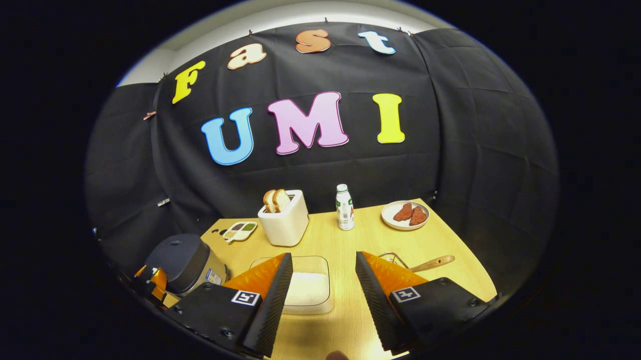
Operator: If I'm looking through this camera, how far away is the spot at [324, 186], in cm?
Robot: 86.7 centimetres
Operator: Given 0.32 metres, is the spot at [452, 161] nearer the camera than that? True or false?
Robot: false
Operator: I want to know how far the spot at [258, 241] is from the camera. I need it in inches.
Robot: 24.4 inches
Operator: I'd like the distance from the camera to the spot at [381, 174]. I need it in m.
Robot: 0.868 metres
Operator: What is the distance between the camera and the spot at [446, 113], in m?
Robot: 0.686 metres
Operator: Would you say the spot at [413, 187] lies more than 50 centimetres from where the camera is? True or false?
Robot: true
